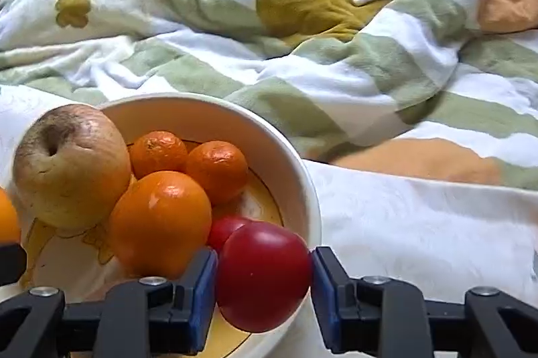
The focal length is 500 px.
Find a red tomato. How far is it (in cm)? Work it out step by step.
Location: (264, 278)
Edges: (255, 220), (271, 329)
Apparent size = sqrt((271 - 255)^2 + (329 - 220)^2) = 110 px
Physical size ≈ 3.1 cm
Distance = focal length * physical size / apparent size = 500 * 3.1 / 110 = 14.1 cm
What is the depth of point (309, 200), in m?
0.256
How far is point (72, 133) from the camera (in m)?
0.258
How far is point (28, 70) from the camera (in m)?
0.693
